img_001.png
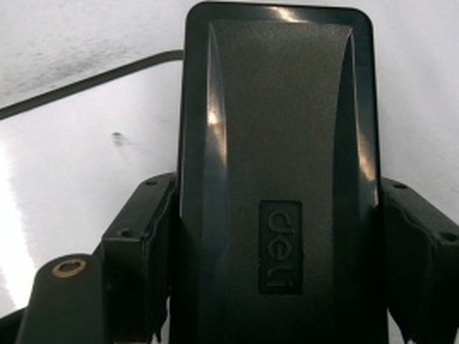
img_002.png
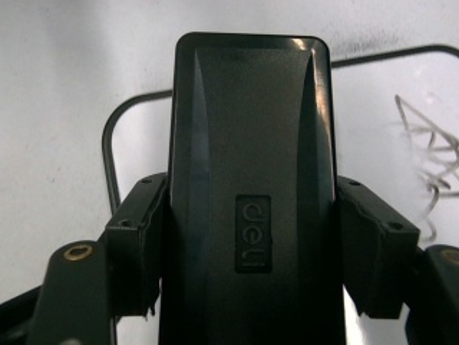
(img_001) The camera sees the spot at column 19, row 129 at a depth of 112 millimetres.
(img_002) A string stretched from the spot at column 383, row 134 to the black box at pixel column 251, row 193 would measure 79 millimetres.
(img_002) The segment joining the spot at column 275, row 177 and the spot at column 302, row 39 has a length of 40 millimetres.
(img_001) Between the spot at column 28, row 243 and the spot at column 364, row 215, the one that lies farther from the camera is the spot at column 28, row 243.
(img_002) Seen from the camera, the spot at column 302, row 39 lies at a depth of 87 millimetres.
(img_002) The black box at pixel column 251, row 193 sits 78 millimetres from the camera.
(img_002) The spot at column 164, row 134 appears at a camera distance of 119 millimetres.
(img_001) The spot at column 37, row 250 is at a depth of 106 millimetres.
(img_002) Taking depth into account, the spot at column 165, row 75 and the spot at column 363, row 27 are 92 millimetres apart.
